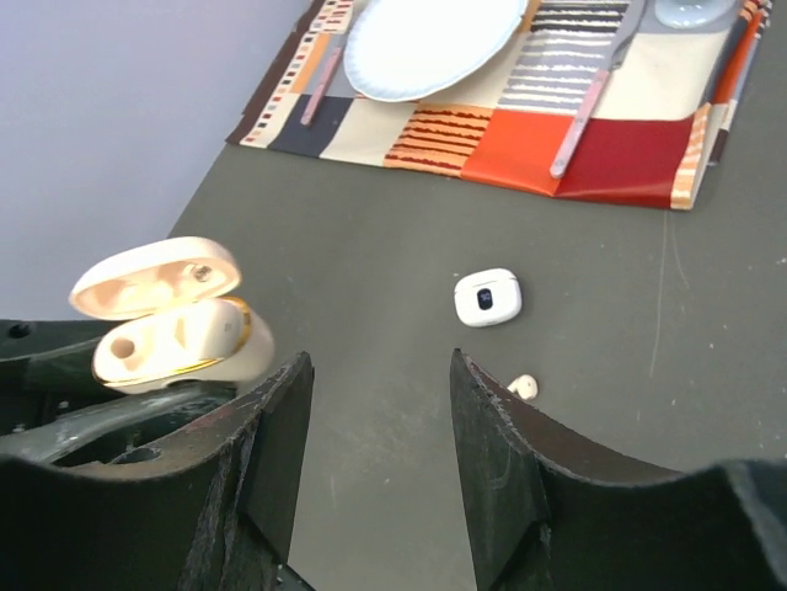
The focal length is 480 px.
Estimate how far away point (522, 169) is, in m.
0.438
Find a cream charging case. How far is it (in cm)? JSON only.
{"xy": [187, 331], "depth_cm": 14.2}
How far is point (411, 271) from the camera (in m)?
0.455
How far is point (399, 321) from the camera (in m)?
0.440
